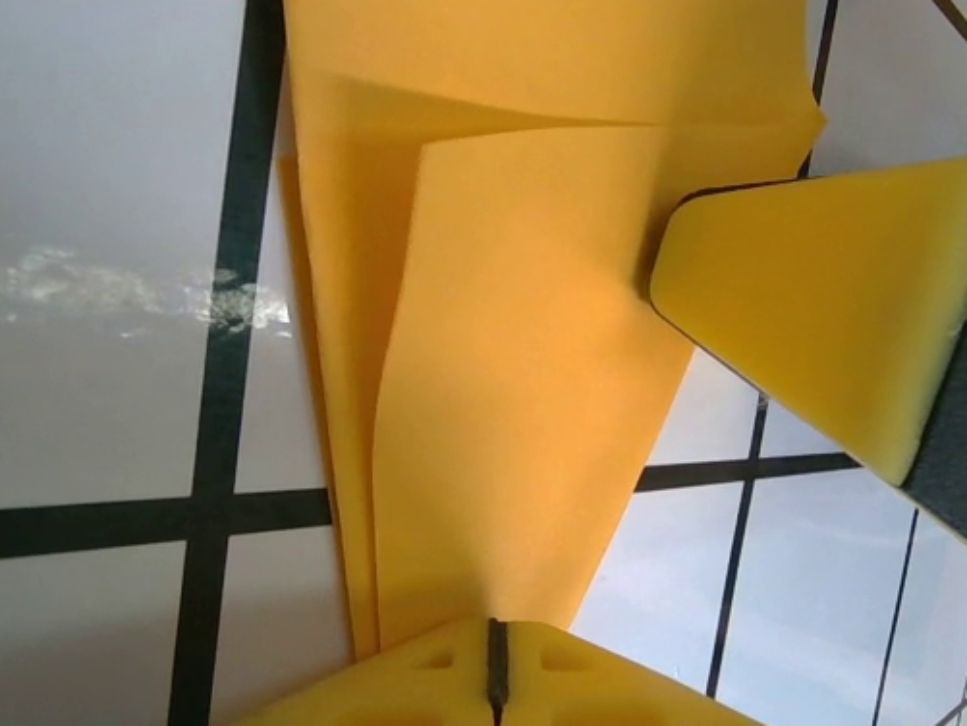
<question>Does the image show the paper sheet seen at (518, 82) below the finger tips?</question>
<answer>no</answer>
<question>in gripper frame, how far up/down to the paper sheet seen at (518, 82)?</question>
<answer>up by 2.5 in</answer>
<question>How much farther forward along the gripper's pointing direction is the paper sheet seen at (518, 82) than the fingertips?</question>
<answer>0.8 in</answer>
